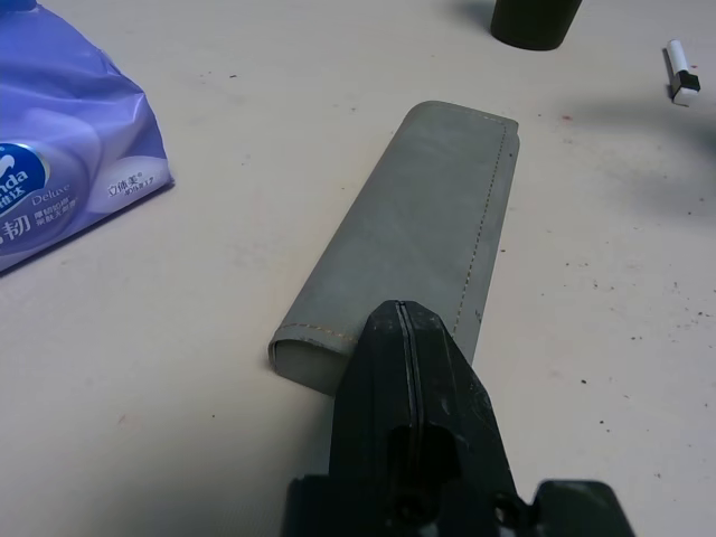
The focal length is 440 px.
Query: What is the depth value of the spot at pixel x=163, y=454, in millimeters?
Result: Its depth is about 120 mm.
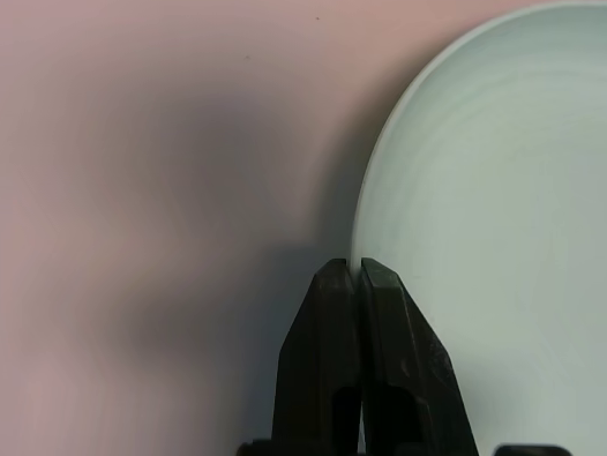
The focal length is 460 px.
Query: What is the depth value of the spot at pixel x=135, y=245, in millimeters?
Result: Its depth is about 137 mm.
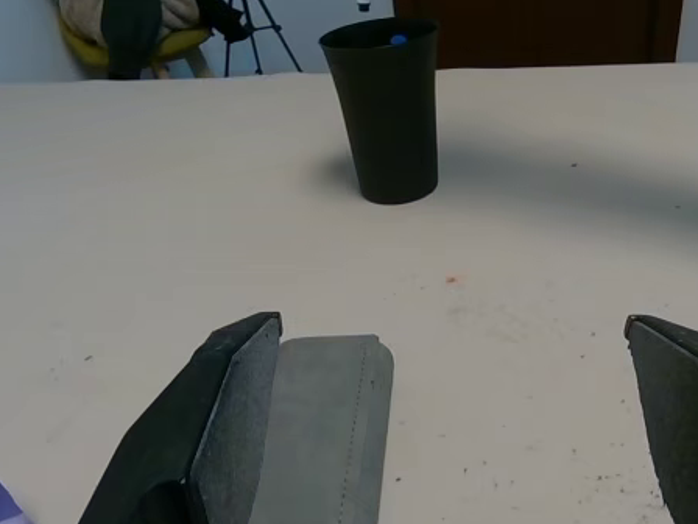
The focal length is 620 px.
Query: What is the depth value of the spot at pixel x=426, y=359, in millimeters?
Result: Its depth is about 299 mm.
